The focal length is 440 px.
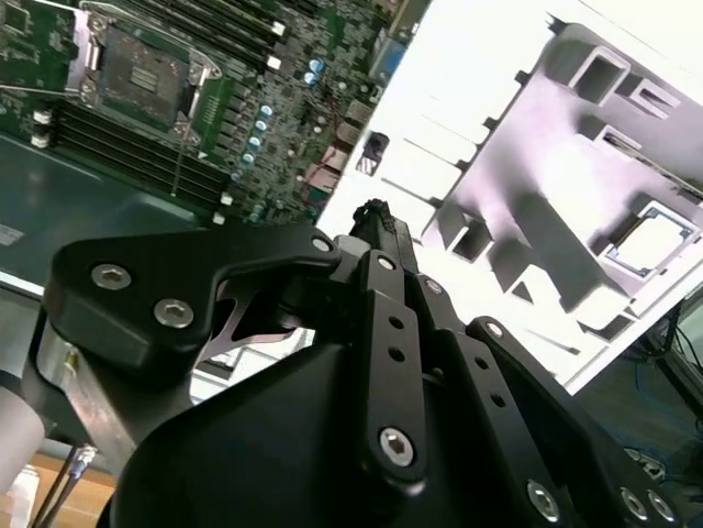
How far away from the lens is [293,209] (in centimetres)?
37.6

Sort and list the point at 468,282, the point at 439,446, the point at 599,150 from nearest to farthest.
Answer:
the point at 439,446, the point at 599,150, the point at 468,282

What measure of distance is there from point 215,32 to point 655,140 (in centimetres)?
34.7

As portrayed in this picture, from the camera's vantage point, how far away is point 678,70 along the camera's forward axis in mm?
319

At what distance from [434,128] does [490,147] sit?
0.049m

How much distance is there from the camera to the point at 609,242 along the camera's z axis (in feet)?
1.260

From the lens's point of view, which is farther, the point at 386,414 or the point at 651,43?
the point at 651,43

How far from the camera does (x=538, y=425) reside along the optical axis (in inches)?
3.93

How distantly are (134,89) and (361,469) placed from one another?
0.349m

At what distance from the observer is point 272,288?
0.108m

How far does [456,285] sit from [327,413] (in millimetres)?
374

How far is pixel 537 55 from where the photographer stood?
32.1 centimetres

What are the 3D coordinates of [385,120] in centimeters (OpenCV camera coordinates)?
(1.5, -6.0, 18.6)

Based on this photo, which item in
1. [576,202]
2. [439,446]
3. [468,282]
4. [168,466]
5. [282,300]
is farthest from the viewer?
[468,282]

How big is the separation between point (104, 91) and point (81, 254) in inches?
12.25

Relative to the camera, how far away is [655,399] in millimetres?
1679

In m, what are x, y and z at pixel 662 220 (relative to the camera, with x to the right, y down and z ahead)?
(0.266, -0.034, 0.366)

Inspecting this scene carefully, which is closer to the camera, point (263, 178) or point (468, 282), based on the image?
point (263, 178)

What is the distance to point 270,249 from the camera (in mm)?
105

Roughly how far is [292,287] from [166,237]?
3.3 cm

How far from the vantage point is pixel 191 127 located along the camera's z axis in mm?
340

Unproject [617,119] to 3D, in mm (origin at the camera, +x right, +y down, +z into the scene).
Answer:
(210, -110, 337)

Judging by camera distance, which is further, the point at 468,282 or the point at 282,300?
the point at 468,282
